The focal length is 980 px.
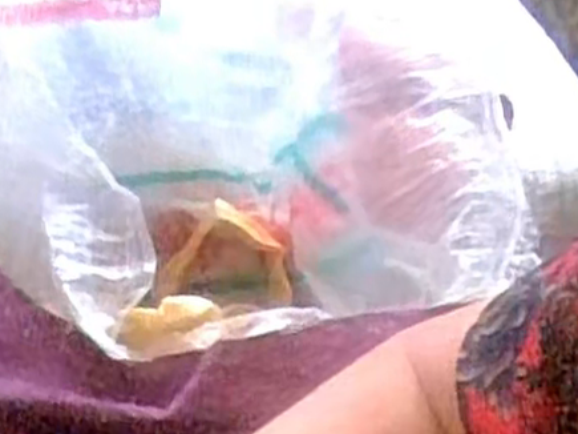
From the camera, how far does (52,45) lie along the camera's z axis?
58.2 centimetres

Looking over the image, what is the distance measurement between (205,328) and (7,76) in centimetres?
17.0

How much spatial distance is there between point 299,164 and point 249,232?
0.082 m

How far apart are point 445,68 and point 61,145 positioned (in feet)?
0.763

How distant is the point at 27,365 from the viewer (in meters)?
0.485

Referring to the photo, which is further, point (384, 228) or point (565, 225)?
point (565, 225)

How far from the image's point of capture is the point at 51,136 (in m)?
0.526

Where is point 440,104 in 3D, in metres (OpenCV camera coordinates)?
(0.089, -0.066, 0.577)

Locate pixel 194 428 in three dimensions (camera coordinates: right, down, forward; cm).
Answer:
(-4.4, 9.8, 46.2)

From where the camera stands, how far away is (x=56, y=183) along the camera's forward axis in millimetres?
540

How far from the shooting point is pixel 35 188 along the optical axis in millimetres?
541

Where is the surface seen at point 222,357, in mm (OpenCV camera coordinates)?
(-31, 65, 455)

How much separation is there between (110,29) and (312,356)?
247 mm

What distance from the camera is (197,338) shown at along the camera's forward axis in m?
0.517

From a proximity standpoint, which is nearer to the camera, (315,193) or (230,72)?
(315,193)

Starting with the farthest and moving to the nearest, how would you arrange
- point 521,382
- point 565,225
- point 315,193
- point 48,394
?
1. point 565,225
2. point 315,193
3. point 48,394
4. point 521,382

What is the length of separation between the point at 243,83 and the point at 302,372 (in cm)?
27.1

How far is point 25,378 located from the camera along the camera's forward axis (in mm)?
480

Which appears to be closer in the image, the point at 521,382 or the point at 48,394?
the point at 521,382

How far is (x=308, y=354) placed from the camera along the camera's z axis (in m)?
0.463

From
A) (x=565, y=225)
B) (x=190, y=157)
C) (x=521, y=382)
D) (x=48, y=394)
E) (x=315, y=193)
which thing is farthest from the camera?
(x=565, y=225)

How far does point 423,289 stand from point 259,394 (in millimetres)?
207

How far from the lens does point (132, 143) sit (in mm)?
644
